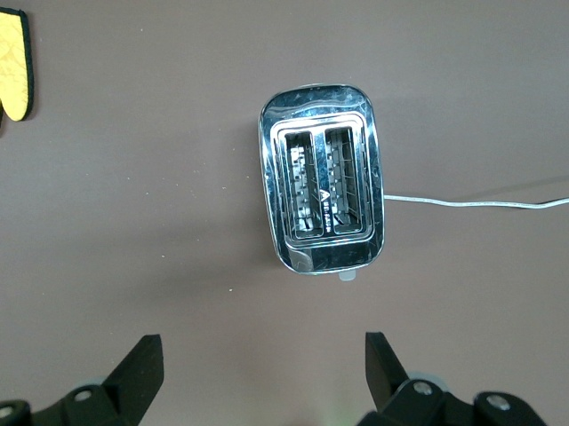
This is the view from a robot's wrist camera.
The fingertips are 47.4 centimetres off the table.
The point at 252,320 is 0.0 centimetres above the table.
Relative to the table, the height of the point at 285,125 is 18.2 centimetres.
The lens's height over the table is 62.8 centimetres.
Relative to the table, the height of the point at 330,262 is 18.0 centimetres.
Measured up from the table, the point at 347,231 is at 17.6 centimetres.
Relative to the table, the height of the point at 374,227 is 17.9 centimetres.
